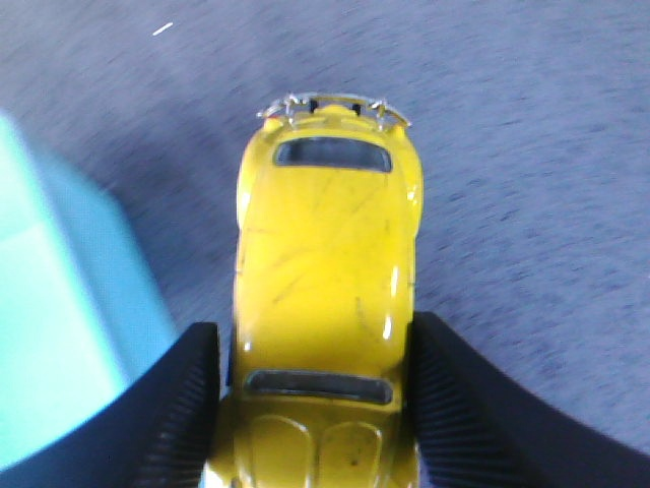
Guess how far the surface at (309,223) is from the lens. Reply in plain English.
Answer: Seen from the camera, the surface at (309,223) lies at a depth of 0.104m.
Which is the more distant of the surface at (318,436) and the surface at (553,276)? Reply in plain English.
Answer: Looking at the surface at (318,436) and the surface at (553,276), the one further back is the surface at (553,276).
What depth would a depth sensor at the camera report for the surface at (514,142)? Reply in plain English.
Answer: The distance between the camera and the surface at (514,142) comes out to 0.293m.
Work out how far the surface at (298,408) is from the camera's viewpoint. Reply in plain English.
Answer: From where the picture was taken, the surface at (298,408) is about 0.097m away.
